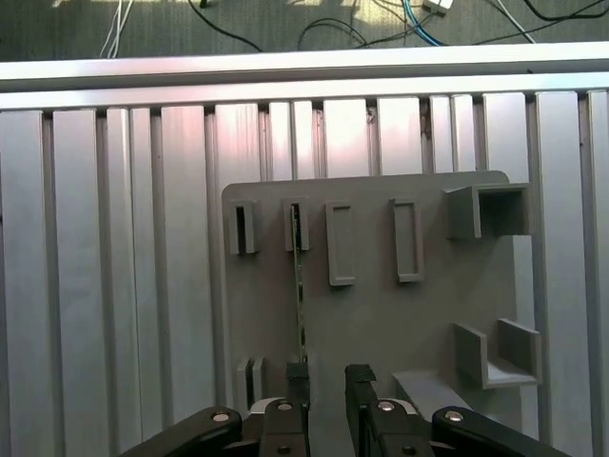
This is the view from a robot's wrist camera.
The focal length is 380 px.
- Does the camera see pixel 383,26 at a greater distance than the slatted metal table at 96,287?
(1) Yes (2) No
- (1) Yes
